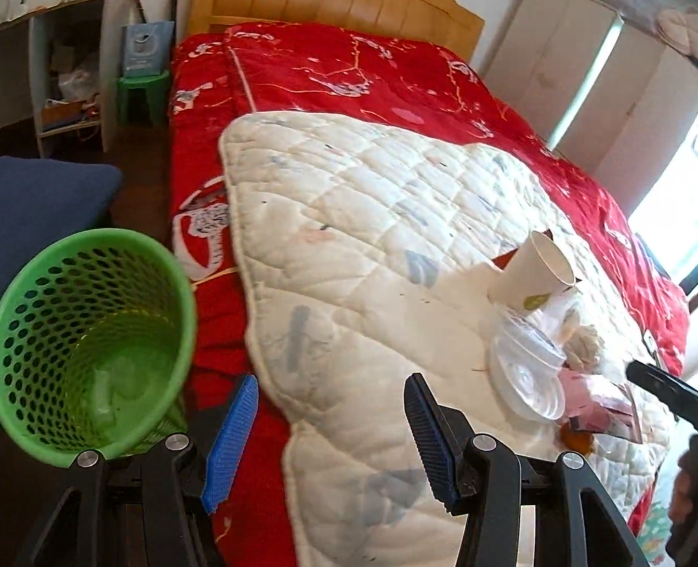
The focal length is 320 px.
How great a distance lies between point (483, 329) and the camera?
274 millimetres

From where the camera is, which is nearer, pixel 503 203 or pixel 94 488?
pixel 94 488

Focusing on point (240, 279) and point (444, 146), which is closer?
point (240, 279)

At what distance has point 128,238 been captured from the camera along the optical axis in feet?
0.988

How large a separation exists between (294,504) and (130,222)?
105.5cm

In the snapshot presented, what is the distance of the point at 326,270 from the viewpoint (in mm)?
257

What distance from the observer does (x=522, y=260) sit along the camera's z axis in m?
0.281

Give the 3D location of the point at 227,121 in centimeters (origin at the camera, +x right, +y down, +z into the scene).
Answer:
(-22.3, -30.9, 51.9)

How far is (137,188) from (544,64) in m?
2.464

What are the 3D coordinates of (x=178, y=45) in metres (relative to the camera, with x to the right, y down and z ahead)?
(-0.771, -1.132, 1.029)

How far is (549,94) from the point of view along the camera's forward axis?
1565 millimetres

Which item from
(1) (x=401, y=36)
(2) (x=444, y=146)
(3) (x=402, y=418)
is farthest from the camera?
(1) (x=401, y=36)

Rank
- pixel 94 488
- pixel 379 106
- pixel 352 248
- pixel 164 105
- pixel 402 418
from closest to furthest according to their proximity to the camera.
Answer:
pixel 94 488
pixel 402 418
pixel 352 248
pixel 379 106
pixel 164 105

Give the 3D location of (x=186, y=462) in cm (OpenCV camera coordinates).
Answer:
(-4.0, 4.5, 6.4)

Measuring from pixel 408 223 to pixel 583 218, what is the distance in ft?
2.888

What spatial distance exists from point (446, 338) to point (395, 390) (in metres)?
0.069

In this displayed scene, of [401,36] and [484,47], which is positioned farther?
[484,47]

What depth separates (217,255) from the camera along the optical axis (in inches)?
12.87

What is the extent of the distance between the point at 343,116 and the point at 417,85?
93.7 centimetres

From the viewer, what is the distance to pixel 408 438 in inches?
7.15

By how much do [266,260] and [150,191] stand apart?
103.2 centimetres

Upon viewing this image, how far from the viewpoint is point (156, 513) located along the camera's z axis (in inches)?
1.74

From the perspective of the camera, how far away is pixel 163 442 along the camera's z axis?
0.067 m
